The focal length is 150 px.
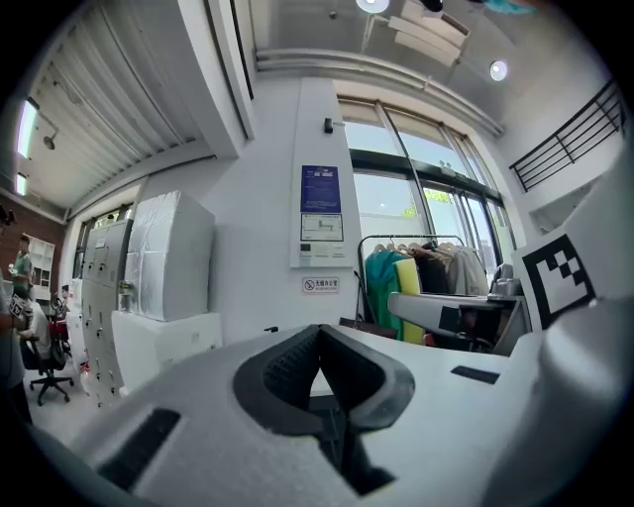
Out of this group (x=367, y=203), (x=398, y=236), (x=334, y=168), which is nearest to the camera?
(x=398, y=236)

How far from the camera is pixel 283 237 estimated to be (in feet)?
3.46

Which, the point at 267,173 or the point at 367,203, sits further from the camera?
the point at 367,203

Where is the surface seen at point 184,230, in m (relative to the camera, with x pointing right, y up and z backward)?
(-0.721, 0.124, -0.654)

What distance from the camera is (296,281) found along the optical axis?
993mm

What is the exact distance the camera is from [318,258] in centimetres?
99.6

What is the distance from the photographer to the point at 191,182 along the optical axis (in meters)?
1.12

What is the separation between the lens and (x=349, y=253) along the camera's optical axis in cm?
102.3

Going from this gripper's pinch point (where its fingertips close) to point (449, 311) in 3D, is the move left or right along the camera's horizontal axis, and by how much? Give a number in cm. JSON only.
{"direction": "right", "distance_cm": 8.9}

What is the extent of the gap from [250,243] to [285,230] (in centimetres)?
27.6

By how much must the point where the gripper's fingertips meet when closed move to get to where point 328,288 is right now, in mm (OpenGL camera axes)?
(68, -190, -886)

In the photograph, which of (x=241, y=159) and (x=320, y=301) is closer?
(x=320, y=301)

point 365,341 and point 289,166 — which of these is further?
point 289,166

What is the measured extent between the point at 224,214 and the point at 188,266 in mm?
544

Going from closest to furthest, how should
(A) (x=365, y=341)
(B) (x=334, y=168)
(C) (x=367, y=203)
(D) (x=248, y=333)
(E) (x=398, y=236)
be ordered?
(A) (x=365, y=341), (D) (x=248, y=333), (E) (x=398, y=236), (B) (x=334, y=168), (C) (x=367, y=203)

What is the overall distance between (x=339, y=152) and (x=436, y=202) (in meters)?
1.50

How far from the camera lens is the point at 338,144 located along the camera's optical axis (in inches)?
50.30

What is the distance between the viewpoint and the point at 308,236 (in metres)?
1.03

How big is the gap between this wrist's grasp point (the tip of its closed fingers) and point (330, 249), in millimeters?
915

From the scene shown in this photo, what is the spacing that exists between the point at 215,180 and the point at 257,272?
0.96 m

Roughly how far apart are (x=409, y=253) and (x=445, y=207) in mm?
1524

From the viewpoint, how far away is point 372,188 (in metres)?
1.62

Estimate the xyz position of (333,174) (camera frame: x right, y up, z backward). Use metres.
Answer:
(0.136, 0.660, -1.173)

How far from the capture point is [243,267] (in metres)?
0.98

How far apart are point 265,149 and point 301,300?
4.638ft

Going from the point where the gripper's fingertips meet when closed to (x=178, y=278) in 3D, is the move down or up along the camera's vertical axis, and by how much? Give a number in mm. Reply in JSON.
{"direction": "down", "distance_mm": 79}

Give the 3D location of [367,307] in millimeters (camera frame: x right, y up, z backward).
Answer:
(327, -360, -923)
